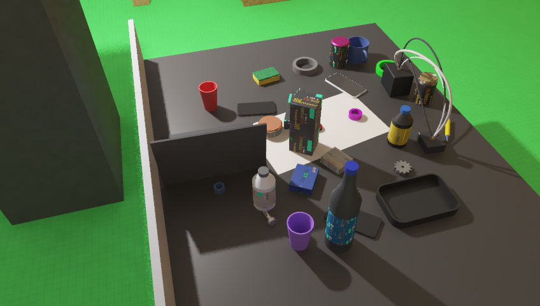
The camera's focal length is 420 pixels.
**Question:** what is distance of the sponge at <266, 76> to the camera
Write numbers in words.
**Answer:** one hundred sixty-six centimetres

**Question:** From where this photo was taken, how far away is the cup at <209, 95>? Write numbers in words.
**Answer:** one hundred forty-nine centimetres

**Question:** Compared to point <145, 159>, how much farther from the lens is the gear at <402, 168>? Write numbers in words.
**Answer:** nineteen centimetres

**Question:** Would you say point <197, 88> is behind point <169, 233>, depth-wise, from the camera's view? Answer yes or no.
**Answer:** yes

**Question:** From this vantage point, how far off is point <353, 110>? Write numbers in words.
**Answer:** one hundred fifty-two centimetres

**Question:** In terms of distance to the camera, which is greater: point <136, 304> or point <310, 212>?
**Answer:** point <136, 304>

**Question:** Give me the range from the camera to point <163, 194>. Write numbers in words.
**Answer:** one hundred twenty-eight centimetres

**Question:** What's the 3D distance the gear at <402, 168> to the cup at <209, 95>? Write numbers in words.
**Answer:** seventy centimetres

